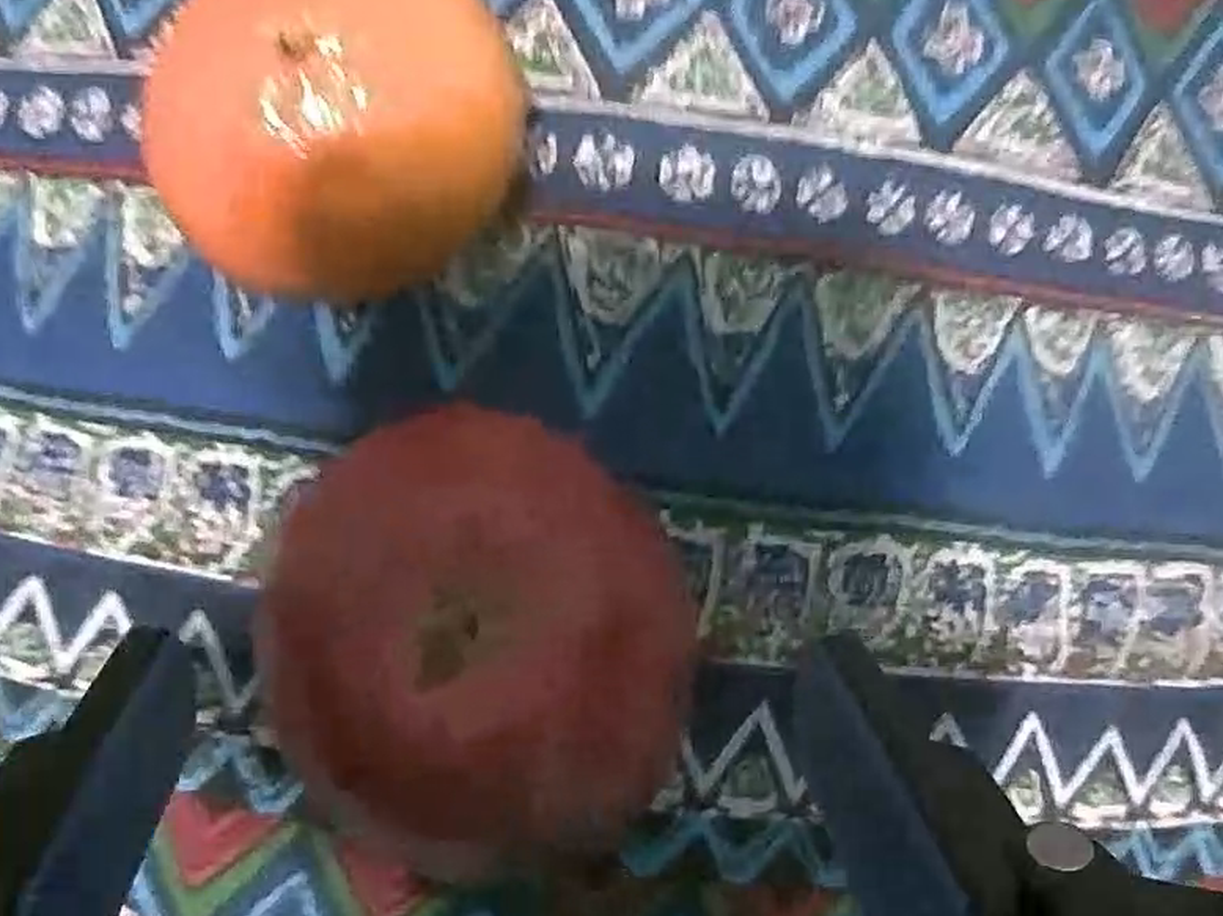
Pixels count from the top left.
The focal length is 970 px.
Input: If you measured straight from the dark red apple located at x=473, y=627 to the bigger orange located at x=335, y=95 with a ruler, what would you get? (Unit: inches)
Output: 3.1 inches
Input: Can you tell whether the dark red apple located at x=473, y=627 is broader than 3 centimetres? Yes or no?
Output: yes
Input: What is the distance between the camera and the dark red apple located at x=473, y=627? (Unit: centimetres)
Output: 12.0 centimetres
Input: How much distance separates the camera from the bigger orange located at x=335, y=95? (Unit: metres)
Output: 0.140 metres
